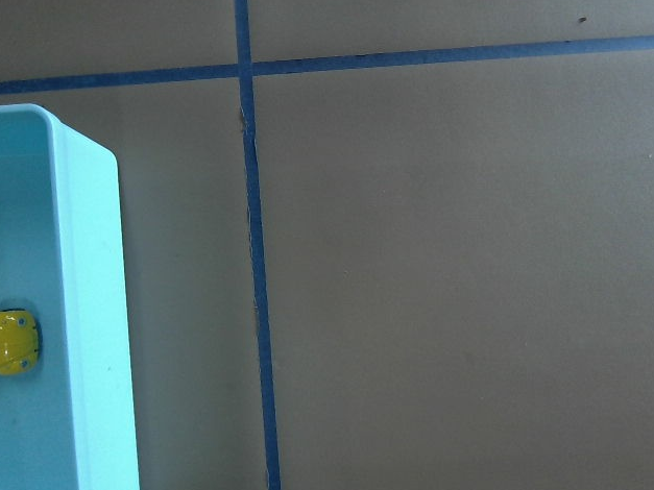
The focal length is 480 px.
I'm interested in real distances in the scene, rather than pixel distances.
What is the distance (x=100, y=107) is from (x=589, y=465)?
1.574ft

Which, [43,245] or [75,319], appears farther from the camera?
[43,245]

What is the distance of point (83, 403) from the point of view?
292mm

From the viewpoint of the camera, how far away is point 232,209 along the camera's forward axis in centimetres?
37.9

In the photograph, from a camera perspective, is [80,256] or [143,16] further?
[143,16]

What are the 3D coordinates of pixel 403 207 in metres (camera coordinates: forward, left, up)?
(0.378, -0.060, 0.029)

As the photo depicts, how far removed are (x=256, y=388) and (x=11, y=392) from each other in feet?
0.641

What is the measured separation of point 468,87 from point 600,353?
9.25 inches

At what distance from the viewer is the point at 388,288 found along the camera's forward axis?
1.249 ft

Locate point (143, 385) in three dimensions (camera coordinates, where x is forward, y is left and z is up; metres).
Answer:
(0.384, 0.146, -0.112)

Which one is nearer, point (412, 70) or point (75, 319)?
point (75, 319)

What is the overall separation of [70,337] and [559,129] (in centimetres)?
37.3

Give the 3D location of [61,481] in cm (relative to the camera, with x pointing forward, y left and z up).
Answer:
(38.5, 21.3, -19.0)

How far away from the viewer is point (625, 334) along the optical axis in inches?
14.98

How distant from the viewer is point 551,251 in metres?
0.379

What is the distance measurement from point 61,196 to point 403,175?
237 mm

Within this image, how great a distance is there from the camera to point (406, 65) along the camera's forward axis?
0.375m

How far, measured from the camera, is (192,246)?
14.97 inches

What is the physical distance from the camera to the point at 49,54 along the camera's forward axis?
376 mm

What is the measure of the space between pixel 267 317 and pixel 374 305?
86mm

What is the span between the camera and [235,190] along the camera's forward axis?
379 millimetres
